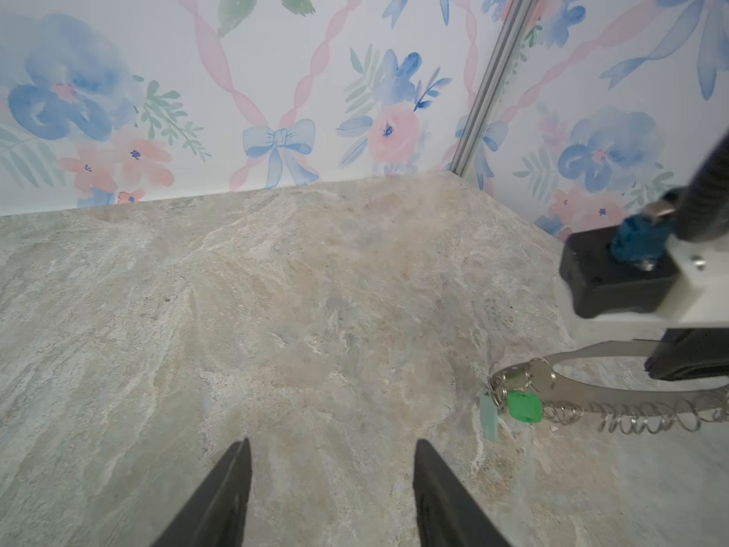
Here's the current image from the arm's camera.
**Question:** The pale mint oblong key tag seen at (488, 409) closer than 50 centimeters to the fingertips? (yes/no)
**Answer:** yes

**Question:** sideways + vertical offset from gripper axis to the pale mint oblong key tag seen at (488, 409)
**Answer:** right by 16.0 centimeters / down by 16.4 centimeters

